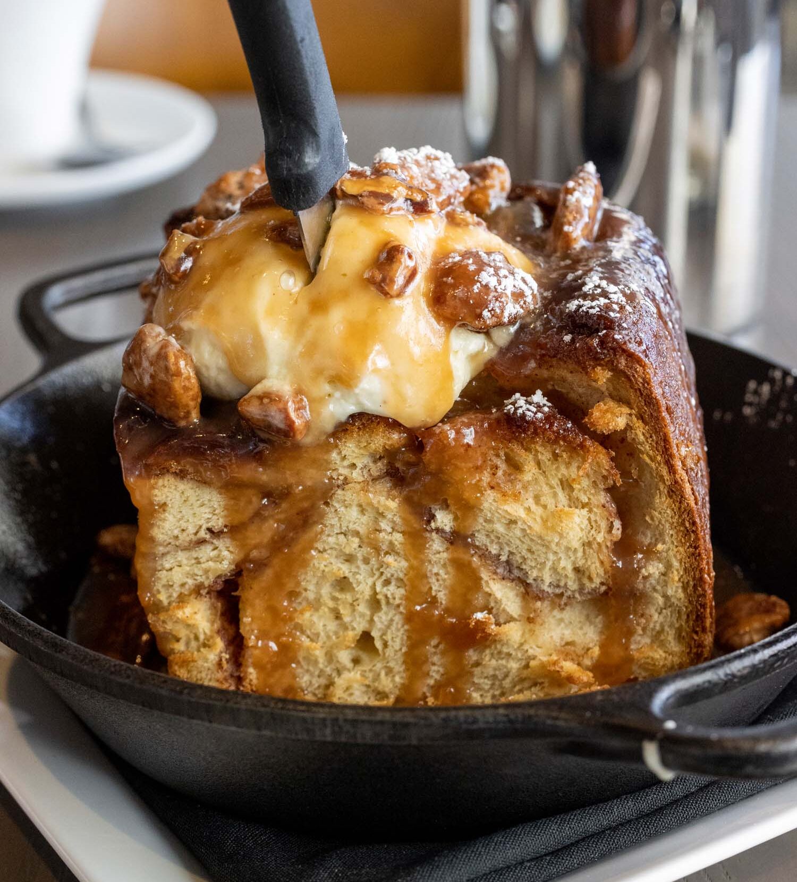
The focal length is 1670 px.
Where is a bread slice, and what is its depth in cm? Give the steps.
Position in the image: (456, 507)
Edge pixels: (152, 626), (698, 410)
Span in the image = √((698 - 152)² + (626 - 410)²) = 587 px
Physical span ≈ 13.5 cm
Depth = focal length · physical span / span in the image = 1670 · 13.5 / 587 = 38.4 cm
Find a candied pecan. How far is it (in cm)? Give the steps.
Position in the image: (481, 290)
Edge pixels: (433, 283), (539, 298)
Span in the image = √((539 - 433)² + (298 - 283)²) = 107 px
Physical span ≈ 2.3 cm
Depth = focal length · physical span / span in the image = 1670 · 2.3 / 107 = 35.9 cm
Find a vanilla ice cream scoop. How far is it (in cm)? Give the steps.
Position in the image: (354, 304)
Edge pixels: (152, 312), (536, 291)
Span in the image = √((536 - 152)² + (312 - 291)²) = 385 px
Physical span ≈ 8.4 cm
Depth = focal length · physical span / span in the image = 1670 · 8.4 / 385 = 36.4 cm
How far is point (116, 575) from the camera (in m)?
0.450
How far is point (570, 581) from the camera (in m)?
0.387
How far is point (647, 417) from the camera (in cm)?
37.3
